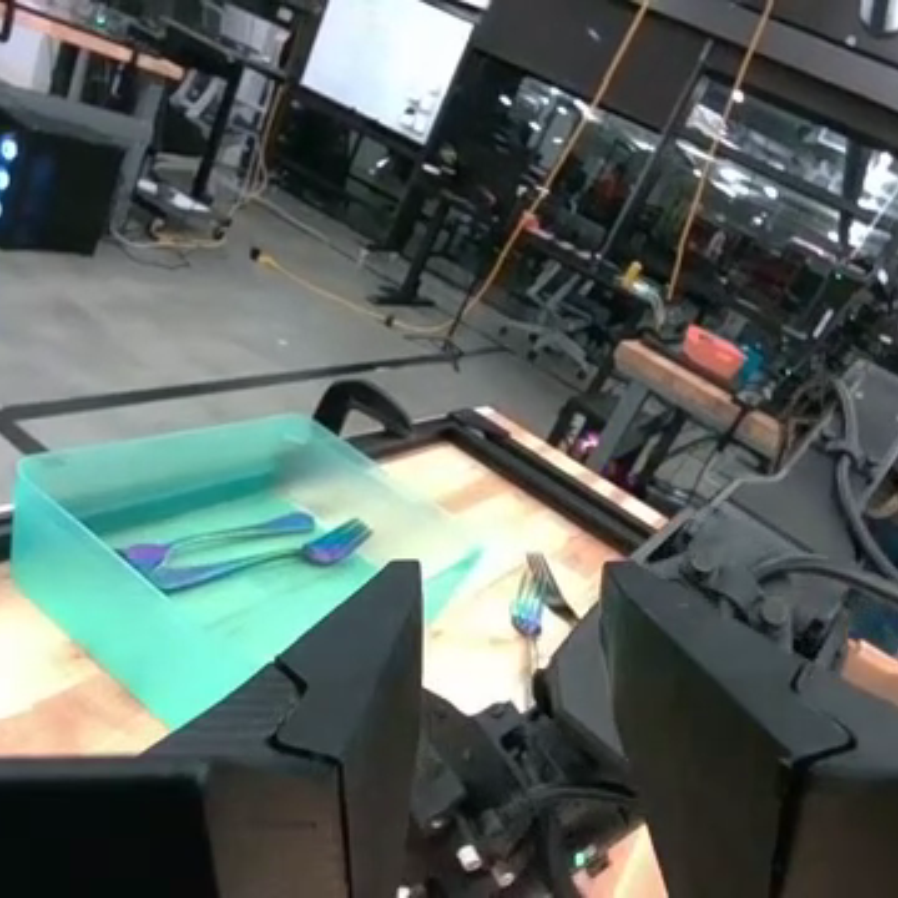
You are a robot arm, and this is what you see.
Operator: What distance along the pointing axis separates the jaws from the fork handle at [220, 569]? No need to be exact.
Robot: It's 35 cm.
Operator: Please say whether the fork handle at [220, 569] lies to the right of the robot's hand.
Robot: no
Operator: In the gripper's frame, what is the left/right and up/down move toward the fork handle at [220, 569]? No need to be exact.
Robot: Move the gripper 15 cm left and 18 cm down.
